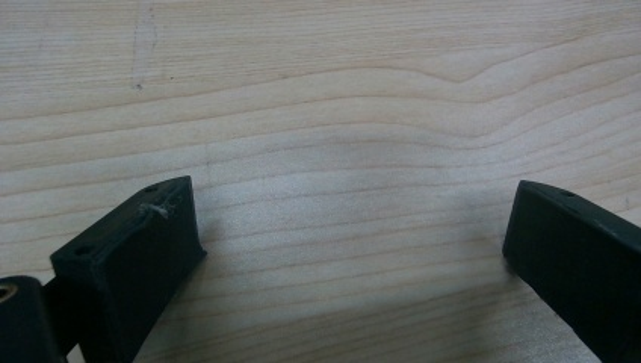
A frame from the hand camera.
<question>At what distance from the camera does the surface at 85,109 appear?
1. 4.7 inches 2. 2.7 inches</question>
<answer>1.</answer>
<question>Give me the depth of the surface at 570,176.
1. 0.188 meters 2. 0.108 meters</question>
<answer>2.</answer>
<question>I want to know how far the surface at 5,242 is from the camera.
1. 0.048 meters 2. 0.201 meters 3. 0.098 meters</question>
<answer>3.</answer>
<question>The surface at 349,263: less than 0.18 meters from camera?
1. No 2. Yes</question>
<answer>2.</answer>
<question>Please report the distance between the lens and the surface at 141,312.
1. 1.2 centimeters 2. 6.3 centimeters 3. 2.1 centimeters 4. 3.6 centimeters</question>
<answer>2.</answer>
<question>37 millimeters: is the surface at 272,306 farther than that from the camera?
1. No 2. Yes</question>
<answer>2.</answer>
